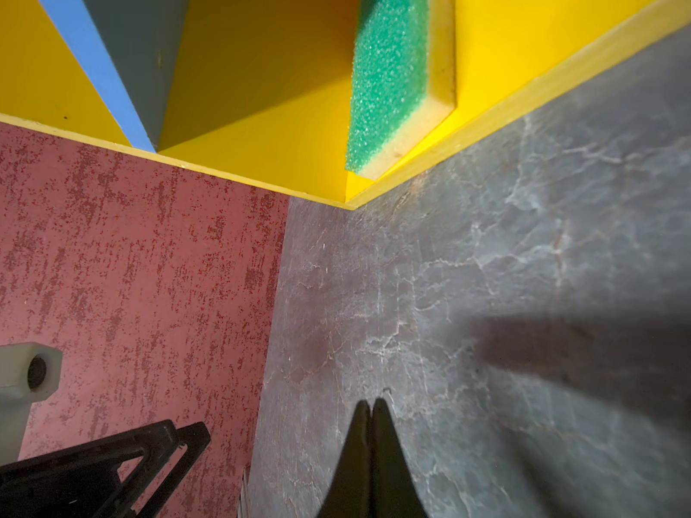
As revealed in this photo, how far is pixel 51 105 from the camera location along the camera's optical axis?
162 millimetres

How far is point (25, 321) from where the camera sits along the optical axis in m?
0.44

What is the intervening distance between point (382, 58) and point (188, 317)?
500 mm

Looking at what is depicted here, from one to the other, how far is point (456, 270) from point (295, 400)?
252 mm

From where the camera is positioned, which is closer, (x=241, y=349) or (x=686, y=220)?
(x=686, y=220)

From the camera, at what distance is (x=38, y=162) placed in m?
0.45

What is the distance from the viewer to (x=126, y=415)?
474 mm

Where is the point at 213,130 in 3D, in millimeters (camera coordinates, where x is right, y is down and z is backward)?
(-82, -76, -188)

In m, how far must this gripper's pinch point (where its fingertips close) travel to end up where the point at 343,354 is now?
0.12

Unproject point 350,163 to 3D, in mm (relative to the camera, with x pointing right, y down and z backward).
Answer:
(3, -50, -161)

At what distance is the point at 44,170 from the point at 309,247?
1.385 ft

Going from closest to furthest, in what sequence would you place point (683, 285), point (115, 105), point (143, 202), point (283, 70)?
point (683, 285)
point (115, 105)
point (283, 70)
point (143, 202)

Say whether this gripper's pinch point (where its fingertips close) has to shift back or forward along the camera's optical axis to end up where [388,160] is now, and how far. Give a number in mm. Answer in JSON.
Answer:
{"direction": "forward", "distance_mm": 55}

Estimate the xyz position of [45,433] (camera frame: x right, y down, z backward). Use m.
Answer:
(-0.413, 0.225, -0.440)

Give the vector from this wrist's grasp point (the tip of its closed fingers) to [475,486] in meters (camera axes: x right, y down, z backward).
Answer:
(0.036, 0.023, -0.001)

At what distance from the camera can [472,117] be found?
10.7cm

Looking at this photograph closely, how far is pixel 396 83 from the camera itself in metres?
0.12

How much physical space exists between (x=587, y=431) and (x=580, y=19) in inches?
3.99

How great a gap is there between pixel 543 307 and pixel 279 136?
0.18 m

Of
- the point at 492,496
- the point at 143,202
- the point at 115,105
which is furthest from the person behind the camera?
the point at 143,202

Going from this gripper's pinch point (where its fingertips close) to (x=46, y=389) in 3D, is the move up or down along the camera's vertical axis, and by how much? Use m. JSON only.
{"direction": "down", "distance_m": 0.031}

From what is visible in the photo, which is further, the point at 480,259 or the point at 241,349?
the point at 241,349

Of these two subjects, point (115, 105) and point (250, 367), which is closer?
point (115, 105)

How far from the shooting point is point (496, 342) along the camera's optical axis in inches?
3.81

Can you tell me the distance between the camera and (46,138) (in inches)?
17.98

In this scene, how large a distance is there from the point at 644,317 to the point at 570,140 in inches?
1.97

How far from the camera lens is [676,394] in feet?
0.18
